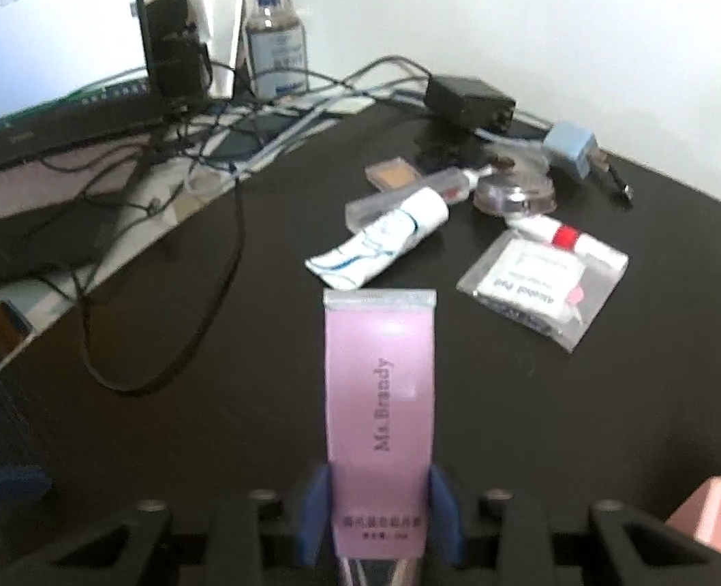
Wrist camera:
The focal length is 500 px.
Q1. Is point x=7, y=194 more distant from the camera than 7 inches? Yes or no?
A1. yes

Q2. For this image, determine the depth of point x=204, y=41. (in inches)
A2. 22.2 inches

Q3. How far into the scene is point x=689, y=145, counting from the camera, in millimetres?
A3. 357 millimetres

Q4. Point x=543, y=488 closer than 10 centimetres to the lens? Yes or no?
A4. no

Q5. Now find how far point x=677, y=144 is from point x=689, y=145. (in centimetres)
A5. 1.2 centimetres

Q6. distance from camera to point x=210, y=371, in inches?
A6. 9.6 inches

